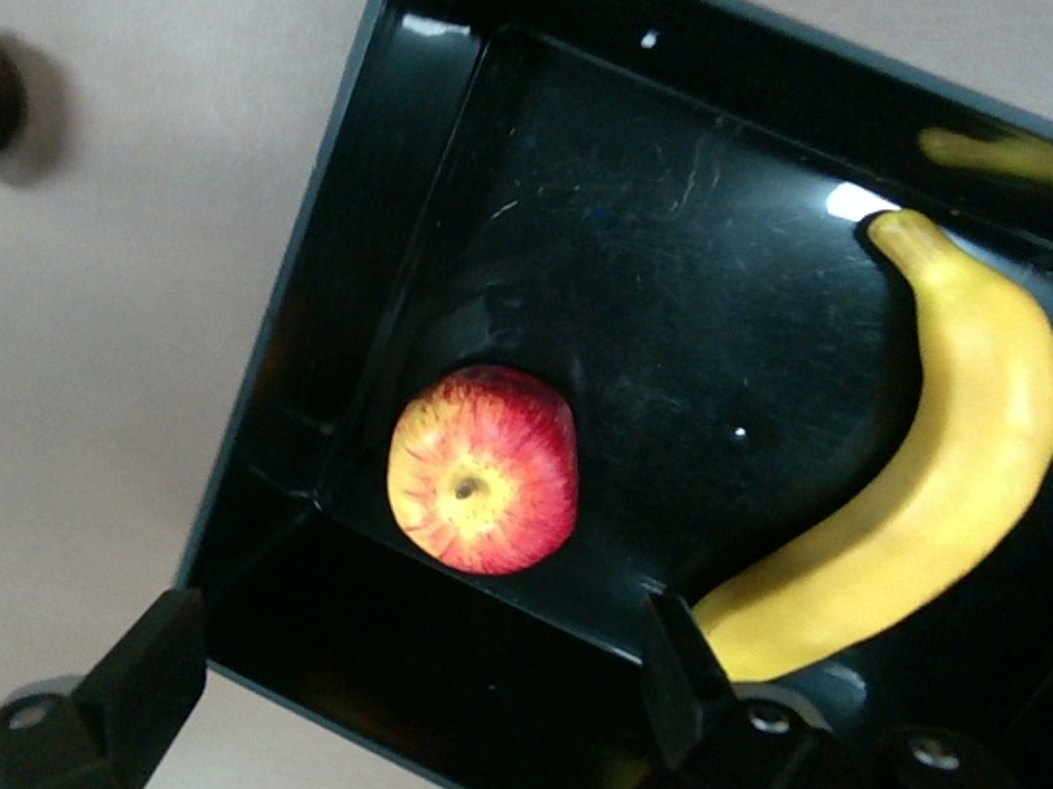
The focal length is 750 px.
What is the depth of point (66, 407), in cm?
35.1
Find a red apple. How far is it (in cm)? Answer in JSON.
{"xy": [484, 495], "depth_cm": 24.8}
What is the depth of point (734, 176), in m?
0.274
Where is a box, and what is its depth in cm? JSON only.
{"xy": [312, 268], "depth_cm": 21.9}
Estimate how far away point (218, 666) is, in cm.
24.6
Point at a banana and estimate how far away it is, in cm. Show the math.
Pixel: (946, 499)
Edges: (814, 663), (992, 270)
Apparent size = √((992 − 814)² + (663 − 270)²) = 431 px
Physical size ≈ 14.8 cm
Depth = focal length × physical size / apparent size = 750 × 14.8 / 431 = 25.8 cm
